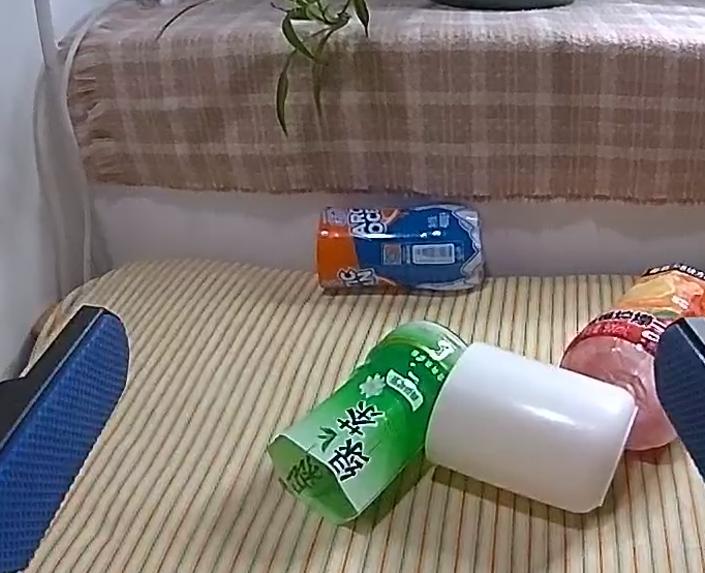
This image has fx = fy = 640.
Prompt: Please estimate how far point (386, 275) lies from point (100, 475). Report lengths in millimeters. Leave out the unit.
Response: 250

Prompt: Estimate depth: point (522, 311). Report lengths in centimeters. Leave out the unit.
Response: 46.6

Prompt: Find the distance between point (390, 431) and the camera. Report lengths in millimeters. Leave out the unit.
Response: 322

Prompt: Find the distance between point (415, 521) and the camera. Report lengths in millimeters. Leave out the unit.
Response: 328

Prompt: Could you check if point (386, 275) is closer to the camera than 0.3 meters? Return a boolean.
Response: false

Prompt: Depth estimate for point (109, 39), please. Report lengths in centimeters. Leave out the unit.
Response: 47.4

